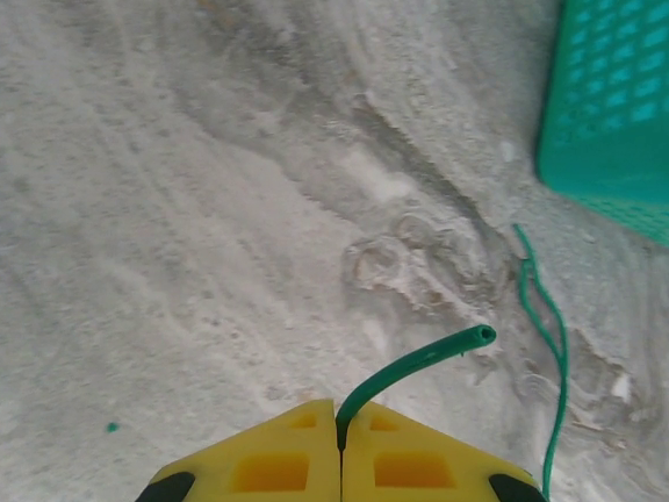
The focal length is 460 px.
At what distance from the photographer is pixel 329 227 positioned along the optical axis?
17.8 centimetres

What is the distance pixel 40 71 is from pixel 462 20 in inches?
6.87

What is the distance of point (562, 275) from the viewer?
25.3cm

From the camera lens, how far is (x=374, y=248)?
0.189 m

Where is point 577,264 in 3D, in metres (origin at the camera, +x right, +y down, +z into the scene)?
(0.140, 0.008, 0.260)

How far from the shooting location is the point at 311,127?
0.569 feet

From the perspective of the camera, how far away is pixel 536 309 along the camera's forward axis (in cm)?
24.2

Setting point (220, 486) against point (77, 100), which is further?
point (77, 100)

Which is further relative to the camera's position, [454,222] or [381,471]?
[454,222]

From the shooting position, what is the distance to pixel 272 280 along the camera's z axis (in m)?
0.167

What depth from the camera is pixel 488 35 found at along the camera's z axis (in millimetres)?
219

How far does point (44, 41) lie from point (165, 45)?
0.110 ft

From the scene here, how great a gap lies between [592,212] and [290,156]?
194 mm

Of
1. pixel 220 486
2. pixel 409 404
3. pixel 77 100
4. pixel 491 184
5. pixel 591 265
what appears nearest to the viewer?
pixel 220 486

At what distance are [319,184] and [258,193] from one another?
0.025 meters

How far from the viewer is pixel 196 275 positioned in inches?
6.04

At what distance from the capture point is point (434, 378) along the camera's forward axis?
20.8 centimetres

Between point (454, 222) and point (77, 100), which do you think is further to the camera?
point (454, 222)

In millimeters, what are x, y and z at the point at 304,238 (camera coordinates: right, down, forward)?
(-11, -5, 173)

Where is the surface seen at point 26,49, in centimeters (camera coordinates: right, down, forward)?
(-8.7, -5.7, 12.8)

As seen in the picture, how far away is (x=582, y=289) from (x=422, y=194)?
13.1cm

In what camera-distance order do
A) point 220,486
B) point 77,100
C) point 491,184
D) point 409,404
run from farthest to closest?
point 491,184 > point 409,404 > point 77,100 > point 220,486

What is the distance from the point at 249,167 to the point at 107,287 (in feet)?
0.200
